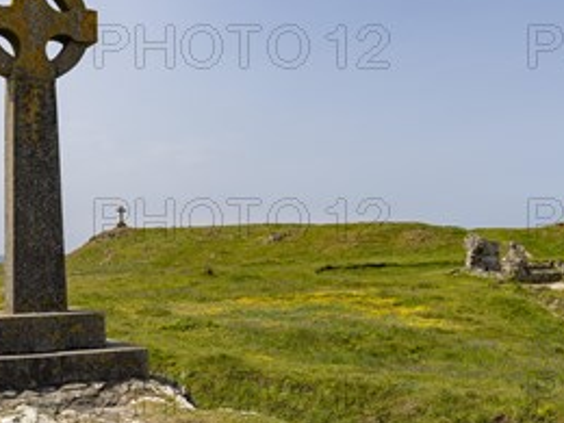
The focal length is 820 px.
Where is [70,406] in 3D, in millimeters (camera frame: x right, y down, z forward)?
(-3663, 3395, 14010)

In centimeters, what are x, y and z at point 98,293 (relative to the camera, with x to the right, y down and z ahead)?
(-1199, 547, 5354)

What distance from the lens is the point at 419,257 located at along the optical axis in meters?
77.9

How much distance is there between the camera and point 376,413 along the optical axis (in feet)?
75.1

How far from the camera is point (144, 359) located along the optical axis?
614 inches

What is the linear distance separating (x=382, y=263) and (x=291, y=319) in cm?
3666

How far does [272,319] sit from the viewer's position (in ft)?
119

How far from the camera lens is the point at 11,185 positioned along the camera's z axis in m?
15.6

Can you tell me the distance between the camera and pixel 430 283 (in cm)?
5138

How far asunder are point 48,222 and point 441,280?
39849 millimetres

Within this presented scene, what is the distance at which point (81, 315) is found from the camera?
15592mm

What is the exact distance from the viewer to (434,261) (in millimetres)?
73000

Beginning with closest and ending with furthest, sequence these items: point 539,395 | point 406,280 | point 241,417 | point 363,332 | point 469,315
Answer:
point 241,417, point 539,395, point 363,332, point 469,315, point 406,280

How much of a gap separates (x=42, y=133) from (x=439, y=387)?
13617mm

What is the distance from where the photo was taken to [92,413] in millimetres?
13904

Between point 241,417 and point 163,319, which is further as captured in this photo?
point 163,319

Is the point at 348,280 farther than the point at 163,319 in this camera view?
Yes

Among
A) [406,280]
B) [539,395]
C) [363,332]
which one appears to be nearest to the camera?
[539,395]

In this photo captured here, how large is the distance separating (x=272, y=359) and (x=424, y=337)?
22.2 feet

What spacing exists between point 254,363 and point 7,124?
535 inches

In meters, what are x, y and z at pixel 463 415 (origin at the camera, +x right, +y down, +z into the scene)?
(4.89, 5.51, 21.51)

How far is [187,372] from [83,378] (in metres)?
11.5

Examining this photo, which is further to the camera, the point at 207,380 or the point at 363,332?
the point at 363,332
